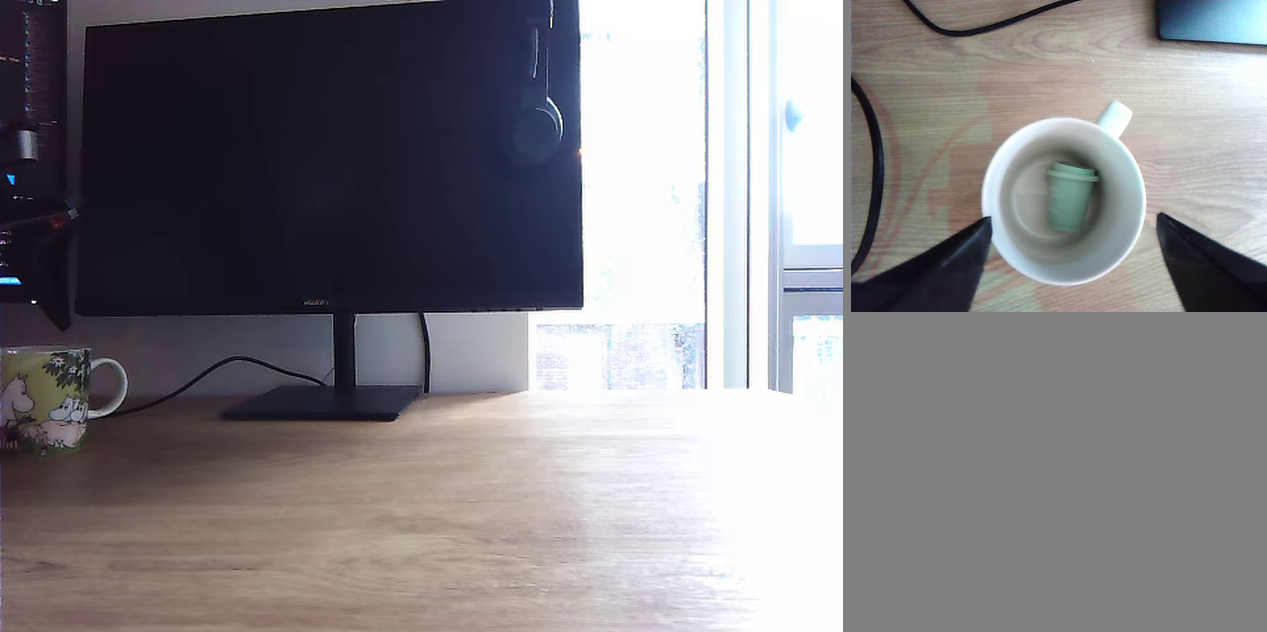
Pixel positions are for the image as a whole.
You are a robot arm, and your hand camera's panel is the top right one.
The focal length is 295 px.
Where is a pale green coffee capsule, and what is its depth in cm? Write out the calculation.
Location: (1071, 196)
Endpoints: (1061, 232), (1075, 166)
Apparent span = √((1075 − 1061)² + (232 − 166)²) = 67 px
Actual span ≈ 4.8 cm
Distance from the camera = focal length × actual span / apparent span = 295 × 4.8 / 67 = 21.1 cm
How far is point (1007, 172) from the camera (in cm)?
18.1
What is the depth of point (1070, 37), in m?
0.249
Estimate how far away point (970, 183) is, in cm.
22.2
